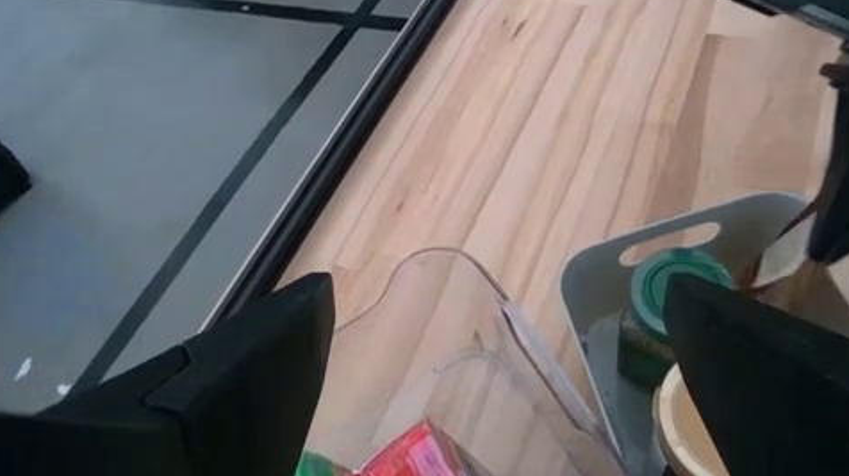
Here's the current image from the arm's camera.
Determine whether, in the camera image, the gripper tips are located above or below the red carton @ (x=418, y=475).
Above.
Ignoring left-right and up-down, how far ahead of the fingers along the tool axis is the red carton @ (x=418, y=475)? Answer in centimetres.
7.7 centimetres.
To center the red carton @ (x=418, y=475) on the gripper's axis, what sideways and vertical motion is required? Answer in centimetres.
Left: 2.3 centimetres / down: 12.0 centimetres.
